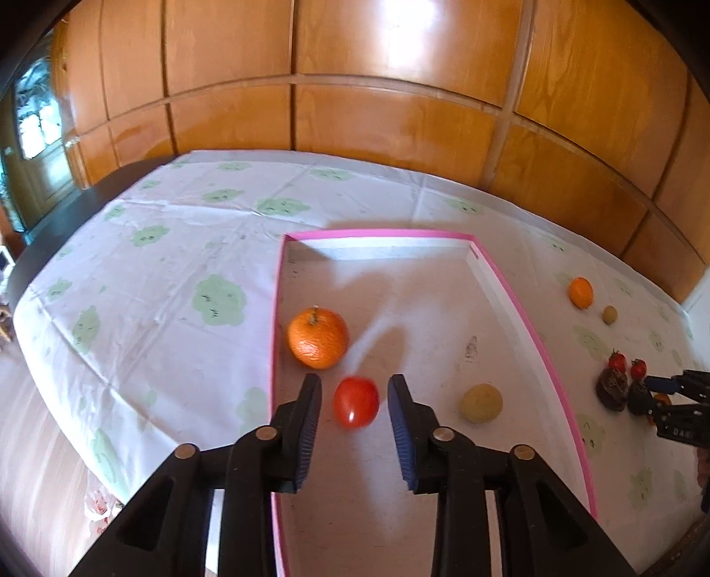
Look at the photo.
Depth estimate for the orange at pixel x=317, y=337, please. Answer in a sentence.

The camera is 15.8 centimetres from the orange at pixel x=317, y=337.

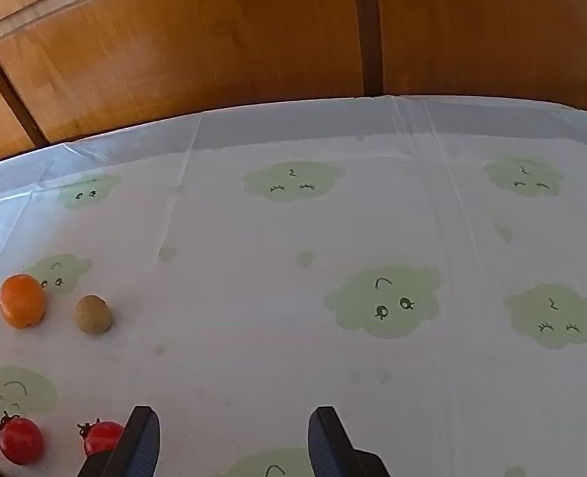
Depth estimate for the white tablecloth at pixel x=443, y=375, please. Answer in a sentence.

The camera is 19.6 centimetres from the white tablecloth at pixel x=443, y=375.

